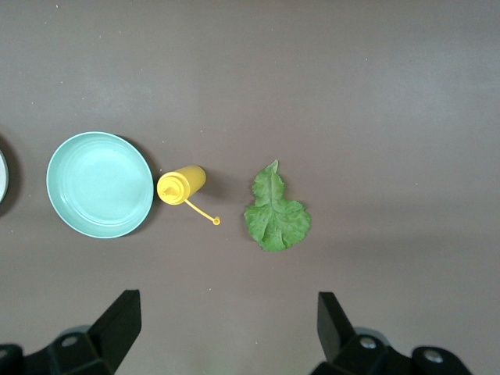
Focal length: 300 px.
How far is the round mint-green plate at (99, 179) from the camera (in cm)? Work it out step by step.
Physical span ≈ 19.7 cm
Edge pixels: (100, 132), (100, 237)
Span in the image = 237 - 132 = 105 px
Depth = focal length × physical span / span in the image = 300 × 19.7 / 105 = 56.3 cm
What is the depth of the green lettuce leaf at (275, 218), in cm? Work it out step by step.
Physical span ≈ 13.9 cm
Edge pixels: (254, 182), (291, 245)
Span in the image = √((291 - 254)² + (245 - 182)²) = 73 px
Depth = focal length × physical span / span in the image = 300 × 13.9 / 73 = 57.1 cm
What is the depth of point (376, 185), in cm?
55.7
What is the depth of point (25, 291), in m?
0.616
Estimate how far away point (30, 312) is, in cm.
62.4
